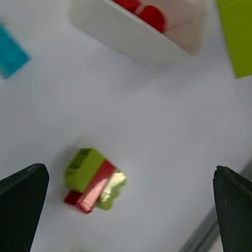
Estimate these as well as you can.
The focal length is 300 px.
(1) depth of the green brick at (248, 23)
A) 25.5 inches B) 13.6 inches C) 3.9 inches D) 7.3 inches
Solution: D
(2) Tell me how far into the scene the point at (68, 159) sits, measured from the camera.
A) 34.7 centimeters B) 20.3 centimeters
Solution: A
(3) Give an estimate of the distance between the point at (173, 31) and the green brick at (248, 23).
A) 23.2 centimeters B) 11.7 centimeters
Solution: A
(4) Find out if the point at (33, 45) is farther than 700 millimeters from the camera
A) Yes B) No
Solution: B
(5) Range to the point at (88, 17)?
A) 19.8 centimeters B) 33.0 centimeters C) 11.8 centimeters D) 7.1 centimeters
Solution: B
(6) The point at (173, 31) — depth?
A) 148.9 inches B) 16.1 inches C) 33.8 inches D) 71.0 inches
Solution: B
